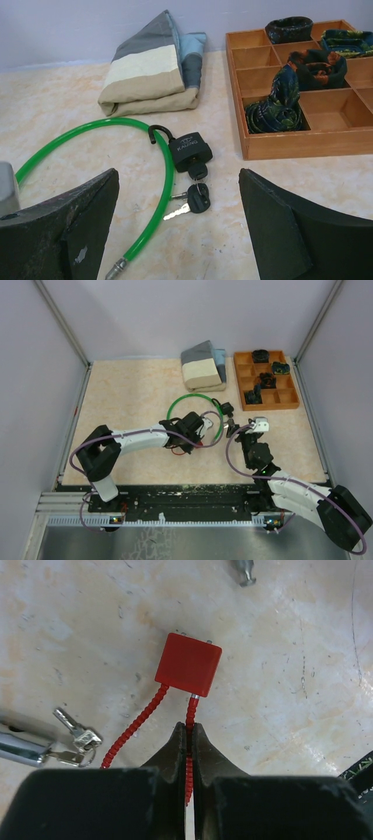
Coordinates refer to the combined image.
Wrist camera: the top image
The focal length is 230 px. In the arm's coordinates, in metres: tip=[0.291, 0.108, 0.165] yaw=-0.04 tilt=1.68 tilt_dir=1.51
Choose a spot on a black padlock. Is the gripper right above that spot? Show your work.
Black padlock: at (190, 150)
Going straight down, the gripper lands at: (204, 257)
Gap right in the picture ≈ -0.008 m
Gap up in the picture ≈ 0.134 m
Picture right, in the arm's axes = (cos(yaw), sin(yaw)) = (cos(-0.04), sin(-0.04)) = (0.999, -0.040)
Picture up, in the arm's axes = (-sin(yaw), cos(yaw)) = (0.040, 0.999)
Move = gap right × picture right + gap up × picture up = -0.008 × (0.999, -0.040) + 0.134 × (0.040, 0.999) = (-0.003, 0.134) m
Goal = tip + move = (0.291, 0.108) + (-0.003, 0.134) = (0.288, 0.242) m
Distance to move = √((-0.003)² + 0.134²) = 0.134 m
Lined up (within 0.02 m)? 0.134 ≥ 0.02, so no
